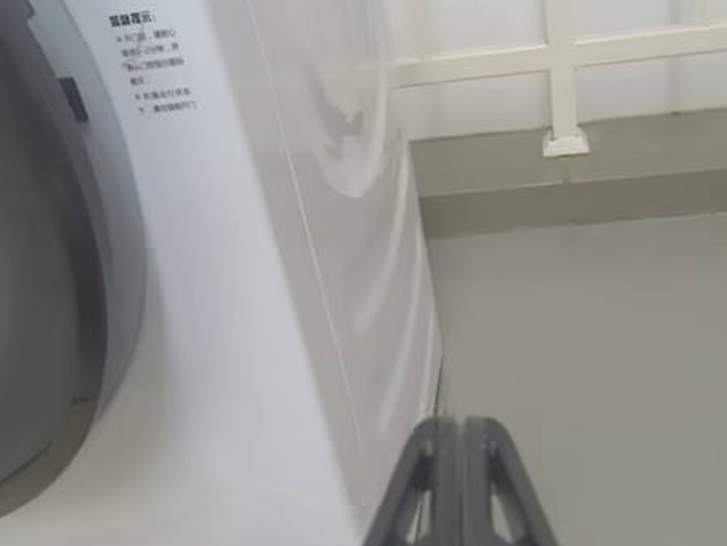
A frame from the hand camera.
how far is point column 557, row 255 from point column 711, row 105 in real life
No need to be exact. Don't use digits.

thirty-nine centimetres

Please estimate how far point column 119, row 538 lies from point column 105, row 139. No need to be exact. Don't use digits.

twenty-nine centimetres

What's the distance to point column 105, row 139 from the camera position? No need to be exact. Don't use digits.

thirty-seven centimetres

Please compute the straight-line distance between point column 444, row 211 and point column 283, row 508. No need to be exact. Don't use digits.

sixty-seven centimetres

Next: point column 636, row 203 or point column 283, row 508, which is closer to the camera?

point column 283, row 508

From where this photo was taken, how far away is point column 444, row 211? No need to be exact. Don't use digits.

one hundred ten centimetres

